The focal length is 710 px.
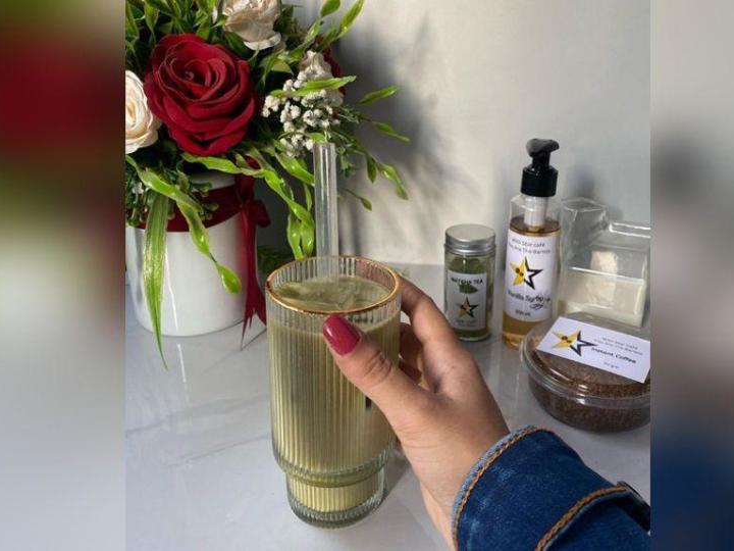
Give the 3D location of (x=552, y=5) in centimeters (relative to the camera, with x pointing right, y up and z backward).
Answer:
(23, 33, -86)

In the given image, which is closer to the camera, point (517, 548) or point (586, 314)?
point (517, 548)

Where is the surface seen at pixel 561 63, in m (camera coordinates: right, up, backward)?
(0.25, 0.27, -0.89)

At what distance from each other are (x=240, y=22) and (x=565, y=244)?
0.49 metres

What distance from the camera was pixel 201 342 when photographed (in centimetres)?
88

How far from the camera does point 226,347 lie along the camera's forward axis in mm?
874

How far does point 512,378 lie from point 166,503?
16.0 inches

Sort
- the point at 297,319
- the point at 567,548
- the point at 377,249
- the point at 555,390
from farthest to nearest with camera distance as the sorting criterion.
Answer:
1. the point at 377,249
2. the point at 555,390
3. the point at 297,319
4. the point at 567,548

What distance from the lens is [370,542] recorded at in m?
0.60

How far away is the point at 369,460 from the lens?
584mm

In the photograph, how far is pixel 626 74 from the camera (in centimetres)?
87

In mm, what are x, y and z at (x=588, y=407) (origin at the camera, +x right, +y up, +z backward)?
(222, -132, -701)

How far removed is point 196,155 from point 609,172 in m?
0.53

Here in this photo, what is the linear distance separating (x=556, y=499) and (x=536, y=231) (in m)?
0.42

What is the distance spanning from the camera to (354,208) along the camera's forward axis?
1.06m

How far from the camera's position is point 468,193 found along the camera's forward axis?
1003mm

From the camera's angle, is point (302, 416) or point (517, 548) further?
point (302, 416)

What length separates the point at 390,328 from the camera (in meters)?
0.56

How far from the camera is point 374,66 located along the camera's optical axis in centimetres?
95

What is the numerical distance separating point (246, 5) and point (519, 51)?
0.36m

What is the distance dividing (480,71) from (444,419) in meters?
0.55

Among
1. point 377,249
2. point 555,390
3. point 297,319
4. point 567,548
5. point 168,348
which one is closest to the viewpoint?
point 567,548

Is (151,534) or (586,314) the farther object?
(586,314)
